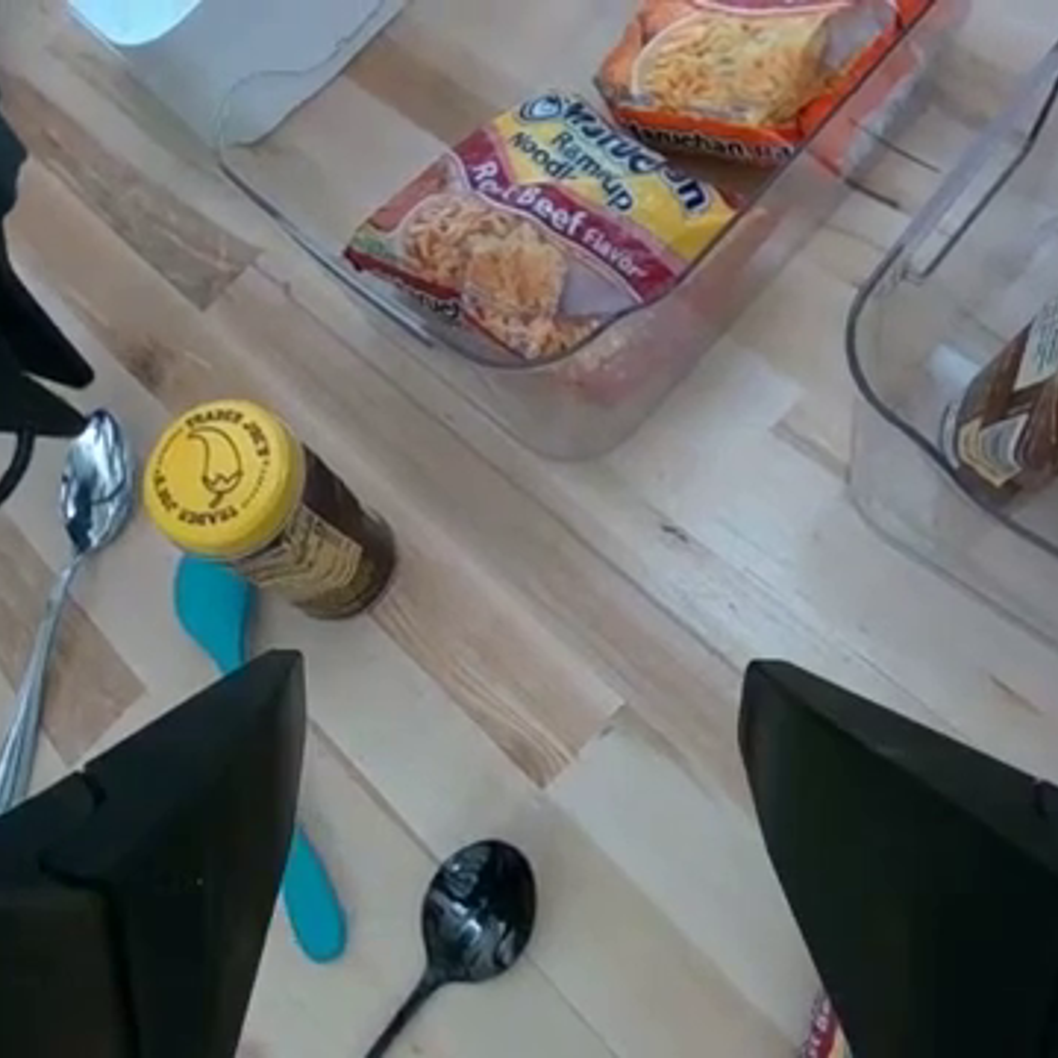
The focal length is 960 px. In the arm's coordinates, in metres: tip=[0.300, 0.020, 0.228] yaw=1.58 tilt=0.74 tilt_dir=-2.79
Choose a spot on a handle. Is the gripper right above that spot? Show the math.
Handle: at (16, 747)
Spot straight below the gripper: (678, 809)
Error right in the image: about -0.271 m
Error up in the image: about 0.027 m
Image right, in the arm's axes = (cos(yaw), sin(yaw)) = (cos(1.58), sin(1.58)) = (-0.009, 1.000)
Image up, in the arm's axes = (-sin(yaw), cos(yaw)) = (-1.000, -0.009)
Move = error right * image right + error up * image up = -0.271 * (-0.009, 1.000) + 0.027 * (-1.000, -0.009) = (-0.025, -0.271) m
Target = tip + move = (0.300, 0.020) + (-0.025, -0.271) = (0.275, -0.251) m
Distance to move = sqrt((-0.025)^2 + (-0.271)^2) = 0.272 m
Lined up (within 0.02 m)? 0.272 >= 0.02, so no
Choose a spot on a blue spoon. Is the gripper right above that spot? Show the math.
Blue spoon: at (198, 612)
Spot straight below the gripper: (678, 809)
Error right in the image: about -0.181 m
Error up in the image: about 0.078 m
Image right, in the arm's axes = (cos(yaw), sin(yaw)) = (cos(1.58), sin(1.58)) = (-0.009, 1.000)
Image up, in the arm's axes = (-sin(yaw), cos(yaw)) = (-1.000, -0.009)
Move = error right * image right + error up * image up = -0.181 * (-0.009, 1.000) + 0.078 * (-1.000, -0.009) = (-0.076, -0.182) m
Target = tip + move = (0.300, 0.020) + (-0.076, -0.182) = (0.224, -0.162) m
Distance to move = sqrt((-0.076)^2 + (-0.182)^2) = 0.197 m
Lined up (within 0.02 m)? 0.197 >= 0.02, so no
